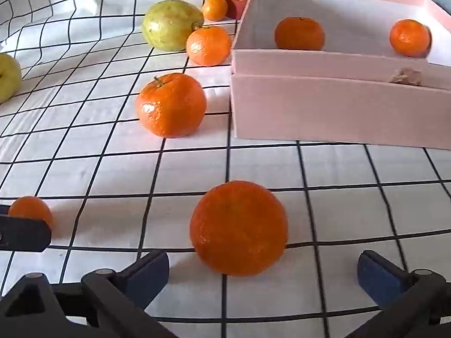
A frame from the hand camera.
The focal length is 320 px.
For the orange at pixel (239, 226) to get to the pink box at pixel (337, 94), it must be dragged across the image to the right.
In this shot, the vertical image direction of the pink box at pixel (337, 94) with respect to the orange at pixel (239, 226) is up.
